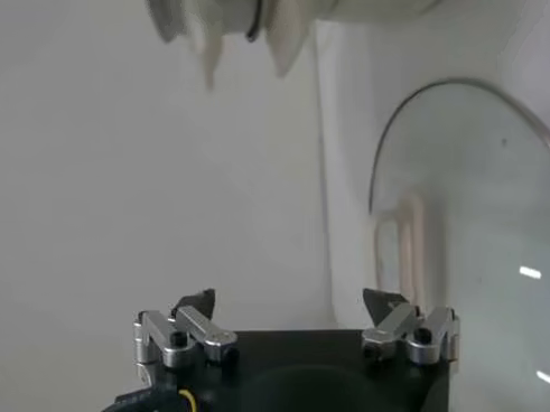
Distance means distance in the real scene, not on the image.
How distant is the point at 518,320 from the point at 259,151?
458 mm

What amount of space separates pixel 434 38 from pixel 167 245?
0.494 meters

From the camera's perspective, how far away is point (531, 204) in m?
0.226

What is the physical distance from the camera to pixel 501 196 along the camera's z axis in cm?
25.0

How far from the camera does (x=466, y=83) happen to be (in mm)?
271

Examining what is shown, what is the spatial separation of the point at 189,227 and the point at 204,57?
0.434 m

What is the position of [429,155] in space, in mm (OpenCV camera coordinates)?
(137, -45, 328)

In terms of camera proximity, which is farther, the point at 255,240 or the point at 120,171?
the point at 255,240

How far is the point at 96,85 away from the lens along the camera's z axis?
0.567 metres

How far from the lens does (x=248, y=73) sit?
1.981ft

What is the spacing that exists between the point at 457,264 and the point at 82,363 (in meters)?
0.631

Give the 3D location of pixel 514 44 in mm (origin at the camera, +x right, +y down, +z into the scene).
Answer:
(147, -99, 227)

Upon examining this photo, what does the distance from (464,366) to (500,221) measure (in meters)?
0.136

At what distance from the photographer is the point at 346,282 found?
59.3 cm

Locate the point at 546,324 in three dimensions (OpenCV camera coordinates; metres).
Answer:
(0.165, 0.072, 0.224)

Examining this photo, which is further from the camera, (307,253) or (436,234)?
(307,253)

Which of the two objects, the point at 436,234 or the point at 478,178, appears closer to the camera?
the point at 478,178

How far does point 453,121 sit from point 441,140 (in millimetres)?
21

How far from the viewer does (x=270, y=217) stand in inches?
25.51

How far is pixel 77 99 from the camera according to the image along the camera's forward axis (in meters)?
0.565

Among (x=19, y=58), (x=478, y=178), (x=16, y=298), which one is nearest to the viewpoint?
(x=478, y=178)

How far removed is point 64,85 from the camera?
22.02 inches

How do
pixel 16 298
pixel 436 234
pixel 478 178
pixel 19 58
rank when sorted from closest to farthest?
pixel 478 178 < pixel 436 234 < pixel 19 58 < pixel 16 298
